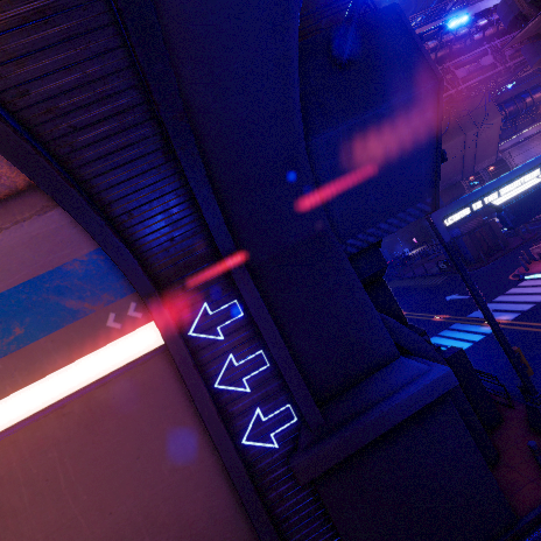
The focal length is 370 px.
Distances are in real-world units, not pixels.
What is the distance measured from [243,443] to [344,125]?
8.58 m

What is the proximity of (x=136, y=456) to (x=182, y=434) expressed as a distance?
1149mm

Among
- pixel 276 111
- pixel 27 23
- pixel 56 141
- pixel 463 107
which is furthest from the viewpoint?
pixel 463 107

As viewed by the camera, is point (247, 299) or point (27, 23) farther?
point (247, 299)

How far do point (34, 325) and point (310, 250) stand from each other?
6799mm

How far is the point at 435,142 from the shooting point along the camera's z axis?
11778 mm

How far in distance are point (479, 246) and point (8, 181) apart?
1476 inches

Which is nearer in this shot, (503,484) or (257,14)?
(257,14)

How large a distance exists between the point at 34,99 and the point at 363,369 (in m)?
8.88

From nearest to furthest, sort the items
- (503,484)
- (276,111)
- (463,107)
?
(276,111) < (503,484) < (463,107)

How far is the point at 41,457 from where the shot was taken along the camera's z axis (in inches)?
359

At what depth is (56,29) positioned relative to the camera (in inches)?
151

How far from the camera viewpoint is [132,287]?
9.11 meters

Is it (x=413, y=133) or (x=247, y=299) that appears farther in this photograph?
(x=413, y=133)

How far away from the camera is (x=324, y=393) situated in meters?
9.71

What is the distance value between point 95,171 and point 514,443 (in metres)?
13.7

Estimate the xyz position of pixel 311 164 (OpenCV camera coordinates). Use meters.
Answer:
(1.17, -3.03, 10.31)

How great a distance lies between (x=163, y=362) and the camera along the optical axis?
383 inches

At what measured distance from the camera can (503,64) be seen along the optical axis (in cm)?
2942

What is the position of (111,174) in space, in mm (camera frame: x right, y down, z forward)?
(-2838, -1742, 6490)

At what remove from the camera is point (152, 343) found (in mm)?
10114

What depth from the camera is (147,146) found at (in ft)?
20.8

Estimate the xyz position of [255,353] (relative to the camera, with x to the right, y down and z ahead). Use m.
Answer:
(-0.36, 2.00, 9.50)
